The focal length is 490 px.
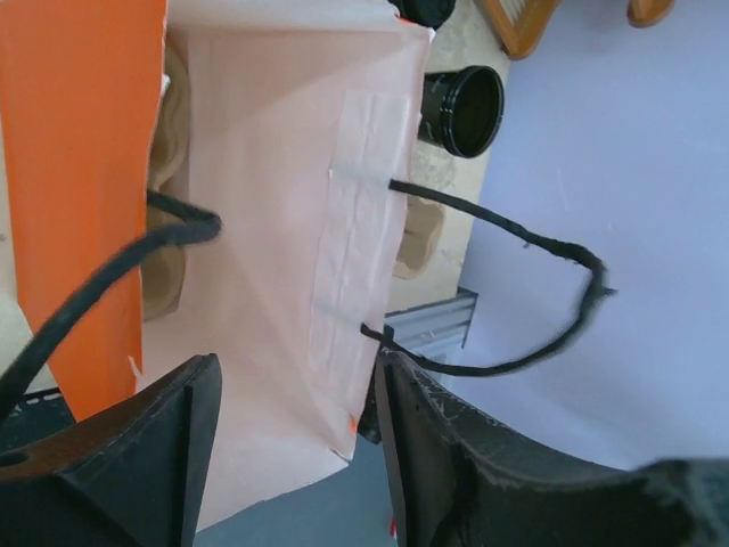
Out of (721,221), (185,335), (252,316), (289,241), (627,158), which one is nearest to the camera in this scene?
(289,241)

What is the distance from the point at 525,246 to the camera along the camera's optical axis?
2.463ft

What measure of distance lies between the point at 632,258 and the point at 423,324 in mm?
289

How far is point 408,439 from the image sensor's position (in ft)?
0.400

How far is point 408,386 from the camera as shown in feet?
0.398

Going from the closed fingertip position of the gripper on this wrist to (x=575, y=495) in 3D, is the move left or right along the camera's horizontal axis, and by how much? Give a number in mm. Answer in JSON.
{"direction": "right", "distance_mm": 38}

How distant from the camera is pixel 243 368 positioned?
333mm

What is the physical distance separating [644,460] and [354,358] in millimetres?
571

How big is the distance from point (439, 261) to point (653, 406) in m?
0.327

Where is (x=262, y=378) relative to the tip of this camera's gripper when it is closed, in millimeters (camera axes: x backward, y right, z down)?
(-176, -49, 44)

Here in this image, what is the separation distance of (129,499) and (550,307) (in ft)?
2.373

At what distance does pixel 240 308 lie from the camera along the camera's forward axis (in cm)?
34.5

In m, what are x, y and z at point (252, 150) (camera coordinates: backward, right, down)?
(-0.307, -0.072, -0.078)

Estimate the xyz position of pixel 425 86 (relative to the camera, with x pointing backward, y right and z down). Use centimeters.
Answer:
(-50.3, 6.0, -19.0)

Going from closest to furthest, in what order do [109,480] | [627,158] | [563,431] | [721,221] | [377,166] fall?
[109,480] < [377,166] < [721,221] < [627,158] < [563,431]

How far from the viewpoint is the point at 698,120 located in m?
0.583

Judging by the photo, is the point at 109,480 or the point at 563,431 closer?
the point at 109,480

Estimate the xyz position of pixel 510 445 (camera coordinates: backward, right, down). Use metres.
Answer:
(-0.083, 0.024, 0.028)

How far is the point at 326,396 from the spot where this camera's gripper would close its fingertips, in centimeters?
13.7

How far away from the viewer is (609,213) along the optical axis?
66.0cm

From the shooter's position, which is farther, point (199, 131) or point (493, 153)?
point (493, 153)

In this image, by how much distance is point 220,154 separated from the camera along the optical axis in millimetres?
337

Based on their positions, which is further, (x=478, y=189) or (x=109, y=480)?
(x=478, y=189)

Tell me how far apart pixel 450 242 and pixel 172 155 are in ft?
1.533

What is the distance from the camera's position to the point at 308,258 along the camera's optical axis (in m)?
0.282

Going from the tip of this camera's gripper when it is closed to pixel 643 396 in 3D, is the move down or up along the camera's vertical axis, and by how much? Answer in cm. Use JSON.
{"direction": "down", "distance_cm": 13.0}

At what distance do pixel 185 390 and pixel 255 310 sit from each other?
0.742ft
